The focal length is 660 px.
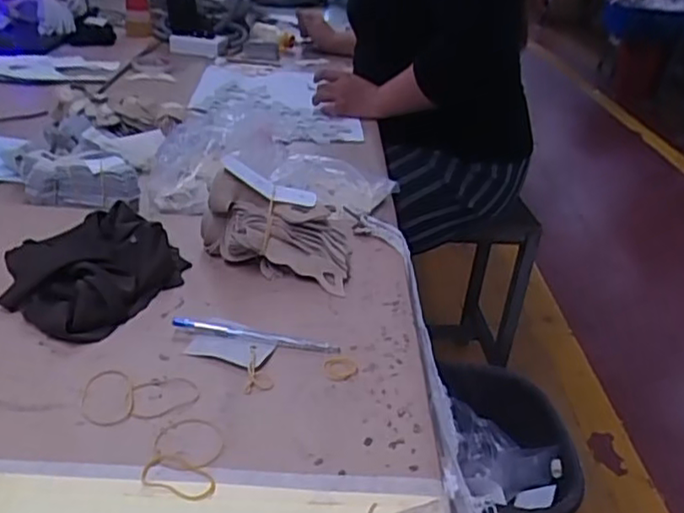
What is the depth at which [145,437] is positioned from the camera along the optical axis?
1.463 ft

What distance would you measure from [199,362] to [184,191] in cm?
32.6

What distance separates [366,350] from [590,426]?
4.361ft

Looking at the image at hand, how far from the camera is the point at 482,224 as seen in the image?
126.2cm

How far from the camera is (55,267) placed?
1.885ft

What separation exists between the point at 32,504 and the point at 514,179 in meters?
1.001

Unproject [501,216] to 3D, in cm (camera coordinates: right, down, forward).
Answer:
(30.5, -7.7, 126.5)

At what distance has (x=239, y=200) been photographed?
621 mm

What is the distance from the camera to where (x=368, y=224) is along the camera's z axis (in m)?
0.702

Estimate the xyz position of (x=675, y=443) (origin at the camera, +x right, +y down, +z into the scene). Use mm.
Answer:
(784, 440, 1570)

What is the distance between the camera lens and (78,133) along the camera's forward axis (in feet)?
2.995

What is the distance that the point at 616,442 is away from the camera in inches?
59.30

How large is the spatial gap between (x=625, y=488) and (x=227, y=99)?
115.1 cm

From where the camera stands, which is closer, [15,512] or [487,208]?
[15,512]

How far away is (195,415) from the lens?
0.463m

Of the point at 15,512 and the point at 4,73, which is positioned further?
the point at 4,73

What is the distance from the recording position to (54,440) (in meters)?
0.436

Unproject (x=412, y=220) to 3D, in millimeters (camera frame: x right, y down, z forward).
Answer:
(127, -65, 1200)

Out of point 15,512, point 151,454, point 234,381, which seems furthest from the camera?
point 234,381

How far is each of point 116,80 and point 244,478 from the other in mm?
1105

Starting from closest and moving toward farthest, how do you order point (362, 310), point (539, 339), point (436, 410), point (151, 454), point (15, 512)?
point (15, 512)
point (151, 454)
point (362, 310)
point (436, 410)
point (539, 339)

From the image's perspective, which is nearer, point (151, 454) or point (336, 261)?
point (151, 454)

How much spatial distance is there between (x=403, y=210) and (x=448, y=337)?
594 millimetres
